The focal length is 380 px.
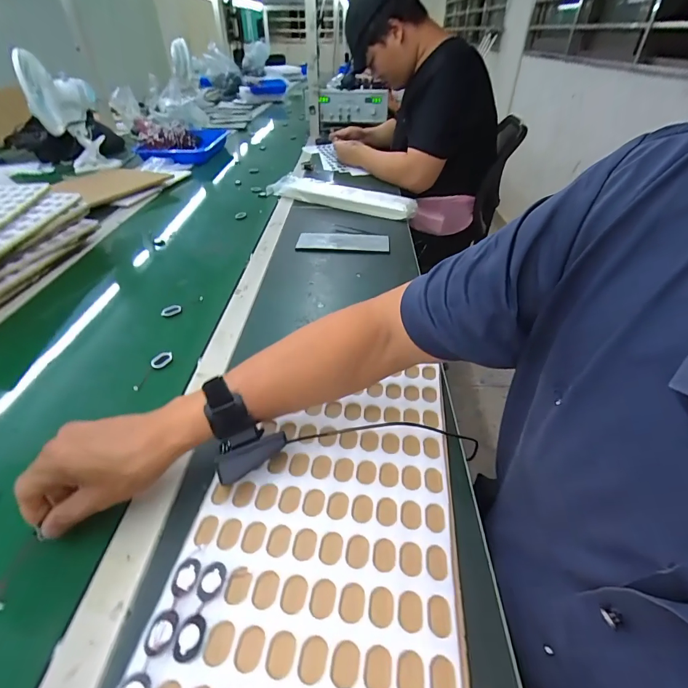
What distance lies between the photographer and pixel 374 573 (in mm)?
319

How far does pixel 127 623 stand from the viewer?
0.300 meters

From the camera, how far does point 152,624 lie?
29.1 cm

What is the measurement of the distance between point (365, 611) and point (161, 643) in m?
0.150

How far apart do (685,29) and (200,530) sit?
1.944m

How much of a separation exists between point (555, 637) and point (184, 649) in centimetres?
25.2

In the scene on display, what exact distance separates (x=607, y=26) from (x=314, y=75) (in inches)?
52.57

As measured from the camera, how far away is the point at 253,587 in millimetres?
312

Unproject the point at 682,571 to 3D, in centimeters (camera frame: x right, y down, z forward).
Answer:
(13.0, 8.7, 14.7)

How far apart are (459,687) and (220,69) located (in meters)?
2.939

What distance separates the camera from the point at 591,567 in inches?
7.94

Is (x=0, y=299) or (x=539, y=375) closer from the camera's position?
(x=539, y=375)

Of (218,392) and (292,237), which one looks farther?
(292,237)

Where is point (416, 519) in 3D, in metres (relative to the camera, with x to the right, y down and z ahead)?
(0.068, 0.163, 0.358)

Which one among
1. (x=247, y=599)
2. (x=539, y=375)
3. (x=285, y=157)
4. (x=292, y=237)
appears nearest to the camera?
(x=539, y=375)

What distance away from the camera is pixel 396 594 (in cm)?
30.8

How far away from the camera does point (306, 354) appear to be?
353 mm

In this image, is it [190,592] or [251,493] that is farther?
[251,493]

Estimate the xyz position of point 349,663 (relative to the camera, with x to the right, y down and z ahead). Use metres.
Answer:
(0.004, 0.227, 0.273)

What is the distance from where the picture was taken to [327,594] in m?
0.307

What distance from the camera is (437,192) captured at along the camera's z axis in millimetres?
1163

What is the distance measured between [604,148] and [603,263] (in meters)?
2.496

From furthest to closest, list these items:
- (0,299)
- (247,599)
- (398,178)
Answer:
(398,178) → (0,299) → (247,599)
